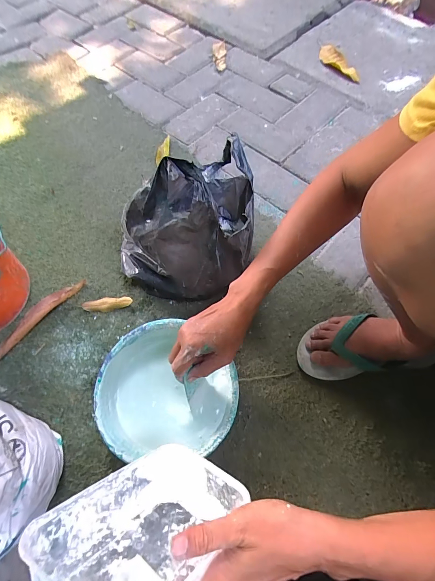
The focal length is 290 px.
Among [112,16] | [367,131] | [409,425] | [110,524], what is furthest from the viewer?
[112,16]

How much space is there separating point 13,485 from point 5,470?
0.090 ft

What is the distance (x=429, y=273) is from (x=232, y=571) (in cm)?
26.2

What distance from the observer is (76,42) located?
955 millimetres

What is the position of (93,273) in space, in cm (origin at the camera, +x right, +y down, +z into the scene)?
(-23.8, -3.2, 56.1)

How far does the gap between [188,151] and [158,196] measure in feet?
1.088

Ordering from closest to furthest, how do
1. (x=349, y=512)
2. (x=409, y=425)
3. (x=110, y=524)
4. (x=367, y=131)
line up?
(x=110, y=524), (x=349, y=512), (x=409, y=425), (x=367, y=131)

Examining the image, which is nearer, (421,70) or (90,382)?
(90,382)

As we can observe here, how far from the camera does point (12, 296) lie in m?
0.488

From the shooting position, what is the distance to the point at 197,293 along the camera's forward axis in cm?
50.5

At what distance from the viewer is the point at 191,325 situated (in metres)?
0.359

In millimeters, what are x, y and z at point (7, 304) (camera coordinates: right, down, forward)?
(-348, 24, 483)

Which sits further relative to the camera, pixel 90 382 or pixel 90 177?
pixel 90 177

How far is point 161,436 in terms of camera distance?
41.6cm

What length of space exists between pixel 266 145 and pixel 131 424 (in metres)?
0.686

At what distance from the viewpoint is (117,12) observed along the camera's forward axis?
0.994 metres

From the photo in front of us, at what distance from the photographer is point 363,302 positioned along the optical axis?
55.8 centimetres

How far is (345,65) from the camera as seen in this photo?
33.66 inches

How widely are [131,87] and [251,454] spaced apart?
96.9 centimetres

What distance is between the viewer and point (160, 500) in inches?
11.78

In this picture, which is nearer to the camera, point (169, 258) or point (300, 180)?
point (169, 258)

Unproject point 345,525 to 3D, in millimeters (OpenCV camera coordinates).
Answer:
(102, 187, 232)

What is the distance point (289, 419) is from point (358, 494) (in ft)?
0.434
